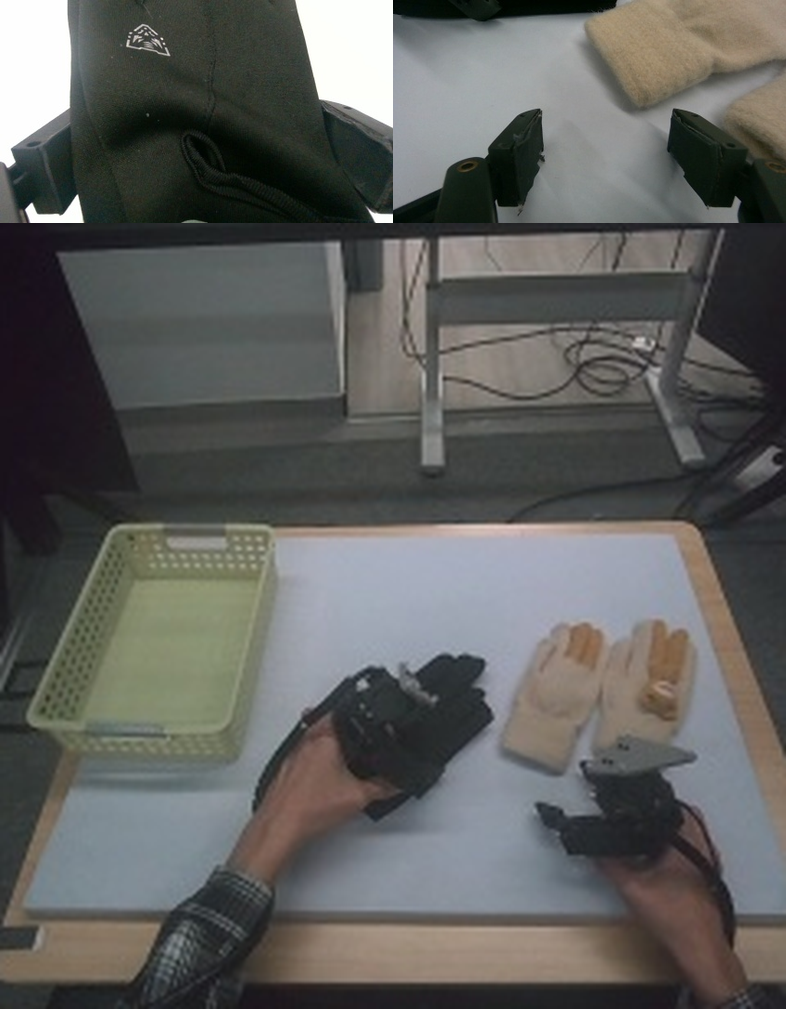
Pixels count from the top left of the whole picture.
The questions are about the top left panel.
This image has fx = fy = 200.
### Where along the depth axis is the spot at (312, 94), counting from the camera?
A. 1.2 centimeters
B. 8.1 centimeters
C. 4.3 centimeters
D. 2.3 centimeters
B. 8.1 centimeters

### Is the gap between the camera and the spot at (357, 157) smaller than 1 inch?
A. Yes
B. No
B. No

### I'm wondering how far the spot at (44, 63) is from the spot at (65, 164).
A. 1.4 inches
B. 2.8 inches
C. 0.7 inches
B. 2.8 inches

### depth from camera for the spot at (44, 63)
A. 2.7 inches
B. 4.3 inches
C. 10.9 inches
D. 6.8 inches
B. 4.3 inches

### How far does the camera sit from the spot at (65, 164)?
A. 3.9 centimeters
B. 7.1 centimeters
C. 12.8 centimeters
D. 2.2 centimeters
B. 7.1 centimeters

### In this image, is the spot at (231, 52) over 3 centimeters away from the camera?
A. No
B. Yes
B. Yes

